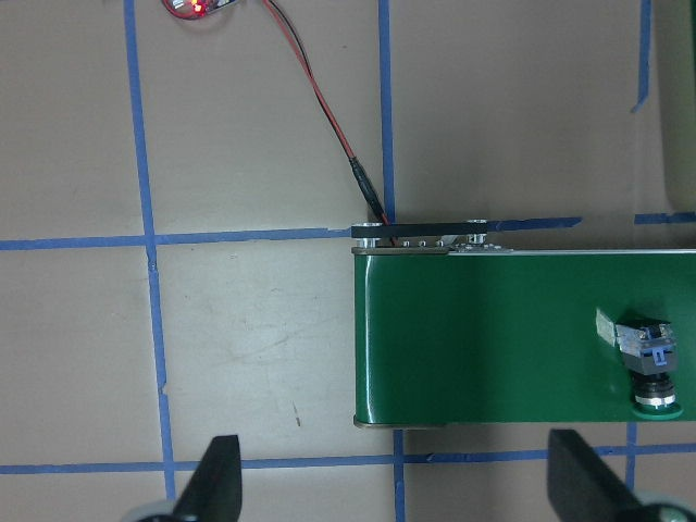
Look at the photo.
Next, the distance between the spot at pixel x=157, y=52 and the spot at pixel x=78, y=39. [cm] 7.6
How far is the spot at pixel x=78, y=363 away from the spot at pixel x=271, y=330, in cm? 20.2
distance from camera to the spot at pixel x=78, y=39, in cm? 47.9
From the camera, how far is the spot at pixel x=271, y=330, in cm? 51.1
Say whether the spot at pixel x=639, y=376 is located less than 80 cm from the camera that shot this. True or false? true
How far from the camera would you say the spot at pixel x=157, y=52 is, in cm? 48.0
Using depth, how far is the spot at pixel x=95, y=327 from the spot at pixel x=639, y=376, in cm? 51.5
